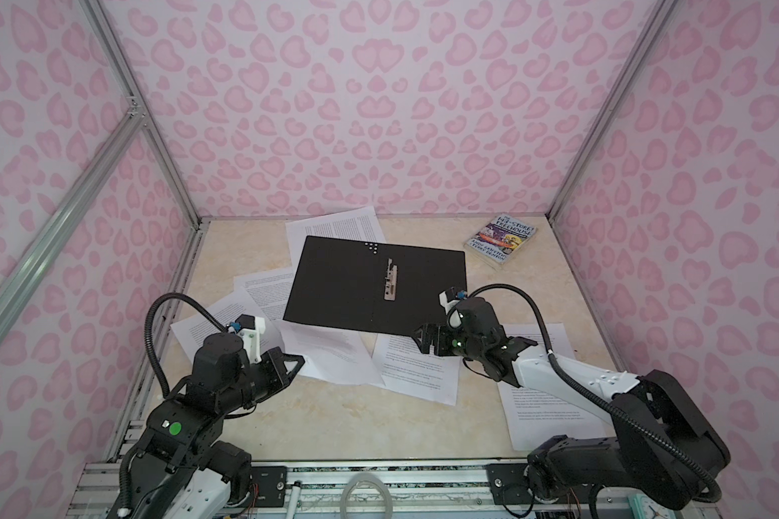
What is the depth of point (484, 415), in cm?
84.0
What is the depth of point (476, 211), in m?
1.27
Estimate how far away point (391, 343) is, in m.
0.95
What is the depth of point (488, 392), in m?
0.87
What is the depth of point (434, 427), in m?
0.83
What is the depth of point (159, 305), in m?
0.55
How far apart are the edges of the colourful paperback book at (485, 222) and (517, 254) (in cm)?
14.7
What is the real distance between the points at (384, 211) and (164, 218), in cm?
68.0
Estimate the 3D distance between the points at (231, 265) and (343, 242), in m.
0.35
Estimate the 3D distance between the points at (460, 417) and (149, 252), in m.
0.90
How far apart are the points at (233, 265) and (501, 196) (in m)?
0.87
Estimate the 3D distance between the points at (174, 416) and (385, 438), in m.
0.48
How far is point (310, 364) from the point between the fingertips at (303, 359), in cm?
1.7
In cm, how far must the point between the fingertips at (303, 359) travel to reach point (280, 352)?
8.8
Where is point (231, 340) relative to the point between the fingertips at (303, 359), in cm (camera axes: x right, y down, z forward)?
-8.4, -7.5, -16.1
